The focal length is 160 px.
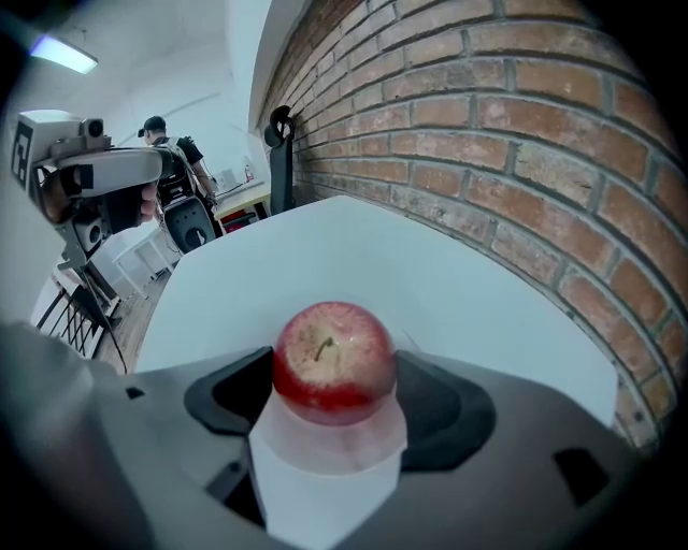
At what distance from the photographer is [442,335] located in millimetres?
151

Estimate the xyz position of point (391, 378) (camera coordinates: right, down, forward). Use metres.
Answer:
(0.029, 0.055, 0.074)

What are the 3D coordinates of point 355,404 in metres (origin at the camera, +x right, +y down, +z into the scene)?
(0.008, 0.060, 0.062)

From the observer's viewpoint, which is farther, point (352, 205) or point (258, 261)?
point (352, 205)

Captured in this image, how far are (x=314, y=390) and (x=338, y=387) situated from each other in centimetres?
1.0

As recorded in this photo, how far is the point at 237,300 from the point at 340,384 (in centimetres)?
23.3

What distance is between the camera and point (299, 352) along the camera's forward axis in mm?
72

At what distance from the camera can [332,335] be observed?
0.08 m

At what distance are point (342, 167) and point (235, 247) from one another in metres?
0.43

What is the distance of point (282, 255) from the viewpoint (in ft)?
1.02

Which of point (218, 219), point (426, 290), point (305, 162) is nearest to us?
point (426, 290)

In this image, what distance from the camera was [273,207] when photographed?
0.91 meters

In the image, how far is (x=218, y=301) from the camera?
0.774 ft

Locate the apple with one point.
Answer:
(332, 360)

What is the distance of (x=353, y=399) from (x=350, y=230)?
1.073 feet

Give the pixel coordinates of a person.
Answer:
(161, 140)

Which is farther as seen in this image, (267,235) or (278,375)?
(267,235)

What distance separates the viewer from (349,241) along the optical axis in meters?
0.32

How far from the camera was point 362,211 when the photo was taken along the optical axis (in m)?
0.42

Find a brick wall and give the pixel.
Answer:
(484, 128)
